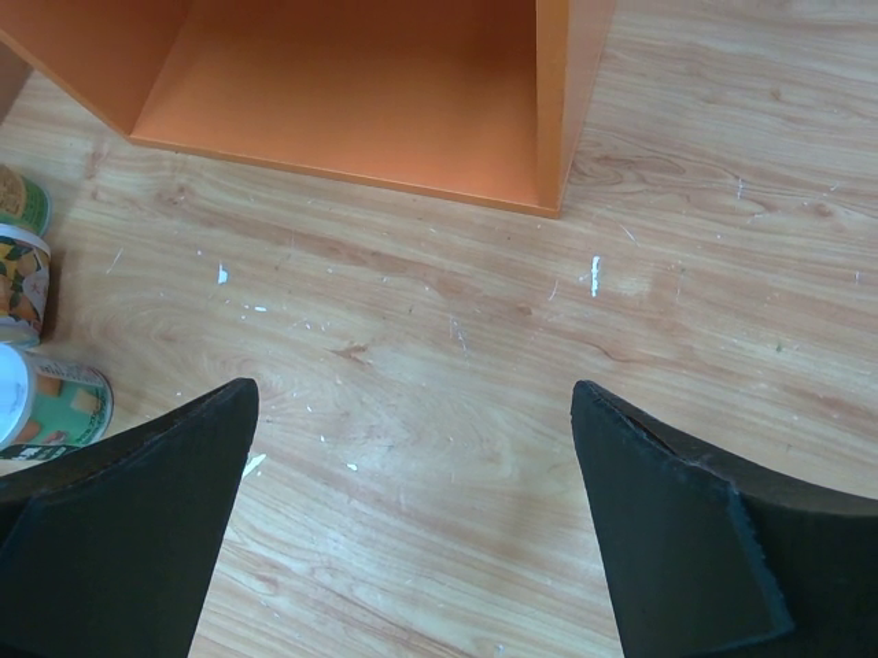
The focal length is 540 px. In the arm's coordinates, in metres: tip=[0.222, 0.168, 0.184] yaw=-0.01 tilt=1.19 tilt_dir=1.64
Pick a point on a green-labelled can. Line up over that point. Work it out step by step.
Green-labelled can: pixel (25, 204)
Spot straight below the gripper: (480, 448)
Offset right in the picture ≈ -0.339 m
Offset up in the picture ≈ 0.185 m
Picture right, in the arm's axes = (cos(yaw), sin(yaw)) = (cos(-0.01), sin(-0.01)) = (1.000, -0.010)
Picture up, in the arm's axes = (-sin(yaw), cos(yaw)) = (0.010, 1.000)
Move = offset right × picture right + offset up × picture up = -0.339 × (1.000, -0.010) + 0.185 × (0.010, 1.000) = (-0.337, 0.188) m
Target = tip + move = (0.222, 0.168) + (-0.337, 0.188) = (-0.115, 0.356) m
Distance to move = √((-0.337)² + 0.188²) = 0.386 m
Lined up before moving (within 0.02 m)? 0.386 ≥ 0.02, so no
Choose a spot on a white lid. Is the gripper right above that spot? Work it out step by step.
White lid: pixel (44, 247)
Spot straight below the gripper: (480, 448)
Offset right in the picture ≈ -0.314 m
Offset up in the picture ≈ 0.148 m
Picture right, in the arm's axes = (cos(yaw), sin(yaw)) = (cos(-0.01), sin(-0.01)) = (1.000, -0.010)
Picture up, in the arm's axes = (-sin(yaw), cos(yaw)) = (0.010, 1.000)
Move = offset right × picture right + offset up × picture up = -0.314 × (1.000, -0.010) + 0.148 × (0.010, 1.000) = (-0.313, 0.151) m
Target = tip + move = (0.222, 0.168) + (-0.313, 0.151) = (-0.091, 0.319) m
Distance to move = √((-0.313)² + 0.151²) = 0.348 m
Lined up (within 0.02 m)? 0.348 ≥ 0.02, so no
